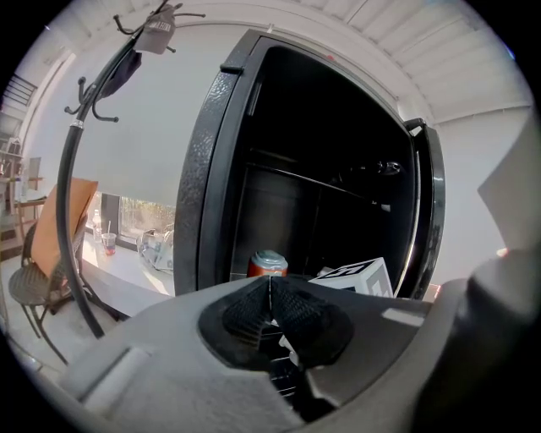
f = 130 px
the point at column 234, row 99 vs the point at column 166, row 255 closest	The point at column 234, row 99
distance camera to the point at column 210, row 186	8.3 centimetres
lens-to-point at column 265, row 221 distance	41.9 centimetres
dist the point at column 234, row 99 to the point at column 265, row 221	36.0 centimetres
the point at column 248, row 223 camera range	40.4 centimetres
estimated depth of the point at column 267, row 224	42.3 centimetres
